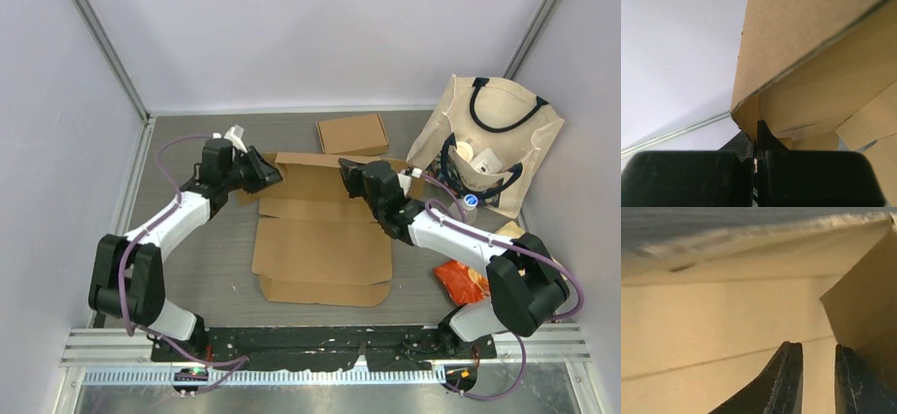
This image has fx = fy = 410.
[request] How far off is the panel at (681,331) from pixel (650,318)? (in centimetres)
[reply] 2.3 centimeters
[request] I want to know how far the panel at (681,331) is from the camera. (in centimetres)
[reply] 28.4 centimeters
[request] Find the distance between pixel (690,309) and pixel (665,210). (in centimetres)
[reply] 6.6 centimeters
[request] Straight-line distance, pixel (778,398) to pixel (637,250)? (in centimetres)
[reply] 18.3 centimeters
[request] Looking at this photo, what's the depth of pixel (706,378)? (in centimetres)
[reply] 30.0 centimeters
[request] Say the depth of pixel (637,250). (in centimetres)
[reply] 25.1 centimeters
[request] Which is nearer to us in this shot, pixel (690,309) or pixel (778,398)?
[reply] pixel (778,398)
